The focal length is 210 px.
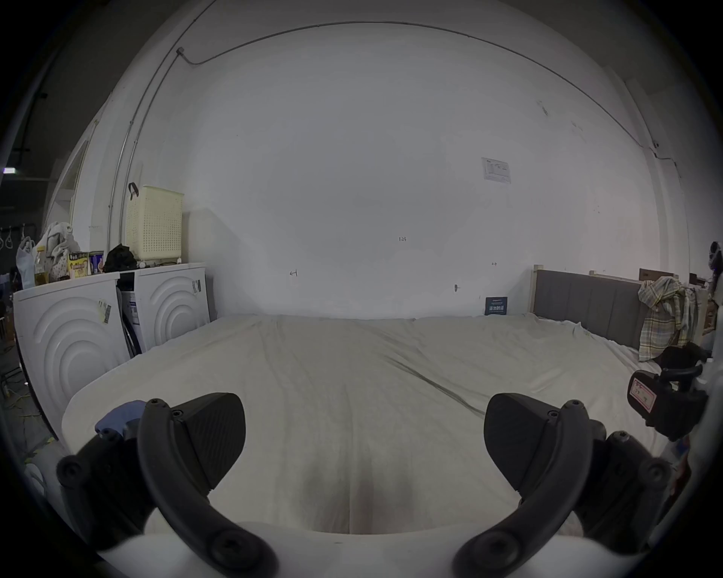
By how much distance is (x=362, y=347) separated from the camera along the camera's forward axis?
0.77 metres

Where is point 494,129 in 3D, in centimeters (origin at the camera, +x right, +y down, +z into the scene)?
(94.4, -114.3, 105.1)

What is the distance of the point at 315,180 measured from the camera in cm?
115.9

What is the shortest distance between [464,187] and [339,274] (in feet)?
3.10

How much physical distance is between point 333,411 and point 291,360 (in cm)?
28.4

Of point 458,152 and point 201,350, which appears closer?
point 201,350

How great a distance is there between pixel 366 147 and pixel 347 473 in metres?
1.44

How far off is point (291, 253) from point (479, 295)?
118.4cm

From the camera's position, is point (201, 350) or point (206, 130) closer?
point (201, 350)

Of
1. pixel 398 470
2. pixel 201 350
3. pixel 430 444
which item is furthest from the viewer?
pixel 201 350

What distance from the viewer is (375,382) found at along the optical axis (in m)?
0.55

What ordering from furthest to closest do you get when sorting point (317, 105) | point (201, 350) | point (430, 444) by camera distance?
point (317, 105) → point (201, 350) → point (430, 444)

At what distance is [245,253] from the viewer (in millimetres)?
1233

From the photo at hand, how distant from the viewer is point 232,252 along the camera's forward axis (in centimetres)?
123.4

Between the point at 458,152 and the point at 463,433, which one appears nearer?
the point at 463,433

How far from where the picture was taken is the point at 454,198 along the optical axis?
114.8 centimetres

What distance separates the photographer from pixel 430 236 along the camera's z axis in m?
1.19

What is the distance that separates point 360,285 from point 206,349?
33.91 inches

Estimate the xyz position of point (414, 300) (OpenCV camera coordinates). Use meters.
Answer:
(0.308, 0.067, 1.237)

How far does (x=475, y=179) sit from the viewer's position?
1.12 meters

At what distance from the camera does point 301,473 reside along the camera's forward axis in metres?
0.26

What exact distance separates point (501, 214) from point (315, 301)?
1.31 m

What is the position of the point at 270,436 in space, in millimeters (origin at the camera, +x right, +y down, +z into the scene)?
(-179, 288, 331)
